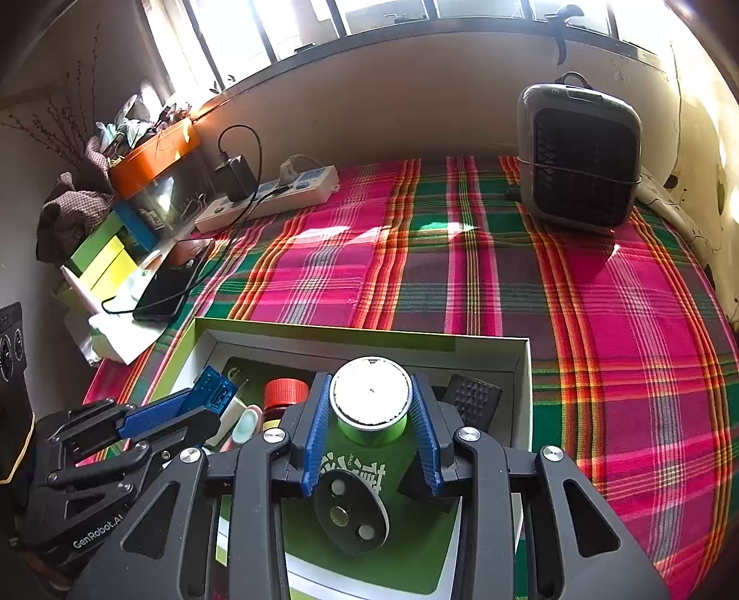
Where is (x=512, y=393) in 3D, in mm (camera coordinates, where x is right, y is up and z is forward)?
(80, -46, 139)

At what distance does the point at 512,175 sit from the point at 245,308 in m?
0.342

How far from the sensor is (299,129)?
421 millimetres

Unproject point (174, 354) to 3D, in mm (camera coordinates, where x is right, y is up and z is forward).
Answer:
(-154, -35, 186)

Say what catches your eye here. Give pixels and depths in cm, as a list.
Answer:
- orange bin (153, 153): 36.3 cm
- box (360, 335): 15.6 cm
- black remote (474, 399): 12.3 cm
- grey heater (578, 157): 15.7 cm

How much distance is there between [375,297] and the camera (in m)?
0.217

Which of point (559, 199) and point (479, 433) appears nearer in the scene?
point (479, 433)

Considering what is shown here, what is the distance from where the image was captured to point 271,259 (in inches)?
11.15

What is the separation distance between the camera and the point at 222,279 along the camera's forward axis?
299 mm

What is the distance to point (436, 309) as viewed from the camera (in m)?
0.196

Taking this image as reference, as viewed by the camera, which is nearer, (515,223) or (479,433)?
(479,433)

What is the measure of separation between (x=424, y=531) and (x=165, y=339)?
30.8 centimetres

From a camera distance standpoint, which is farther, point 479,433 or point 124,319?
point 124,319

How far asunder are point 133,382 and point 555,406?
38.9 cm

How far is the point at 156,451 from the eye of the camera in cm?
9.4

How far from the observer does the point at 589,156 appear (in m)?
0.149

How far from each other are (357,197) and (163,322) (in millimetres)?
284

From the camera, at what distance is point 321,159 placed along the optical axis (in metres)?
0.452
